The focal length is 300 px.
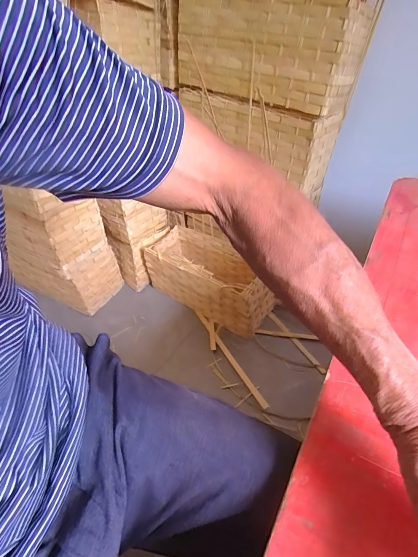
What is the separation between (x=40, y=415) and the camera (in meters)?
0.27

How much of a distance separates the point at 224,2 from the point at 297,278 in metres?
0.82

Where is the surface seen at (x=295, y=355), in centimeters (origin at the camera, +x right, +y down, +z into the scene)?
(26.8, 23.7, 93.9)

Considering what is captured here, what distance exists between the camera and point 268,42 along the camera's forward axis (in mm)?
709

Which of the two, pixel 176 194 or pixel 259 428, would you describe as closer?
pixel 176 194

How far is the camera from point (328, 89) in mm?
646

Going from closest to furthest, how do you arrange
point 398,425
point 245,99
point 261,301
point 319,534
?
point 398,425 → point 319,534 → point 245,99 → point 261,301

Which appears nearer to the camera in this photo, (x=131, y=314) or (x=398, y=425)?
(x=398, y=425)

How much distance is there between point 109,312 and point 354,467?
0.91 metres

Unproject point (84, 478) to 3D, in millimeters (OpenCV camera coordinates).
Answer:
(-119, 192, 291)

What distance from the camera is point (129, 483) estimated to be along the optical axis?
294mm

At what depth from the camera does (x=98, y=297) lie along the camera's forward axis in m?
1.06

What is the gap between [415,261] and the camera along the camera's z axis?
0.47 m

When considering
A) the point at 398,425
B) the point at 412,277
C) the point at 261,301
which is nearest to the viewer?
the point at 398,425

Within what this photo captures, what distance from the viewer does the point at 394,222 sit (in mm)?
556

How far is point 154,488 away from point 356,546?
17.8 centimetres

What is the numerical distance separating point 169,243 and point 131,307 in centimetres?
27.3

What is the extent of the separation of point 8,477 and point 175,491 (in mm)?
145

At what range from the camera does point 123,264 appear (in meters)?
1.13

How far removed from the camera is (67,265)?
2.902 ft

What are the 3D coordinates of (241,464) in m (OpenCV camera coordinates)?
(0.030, 0.176, 0.288)

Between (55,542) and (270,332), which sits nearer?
(55,542)

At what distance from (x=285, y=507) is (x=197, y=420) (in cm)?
10.8
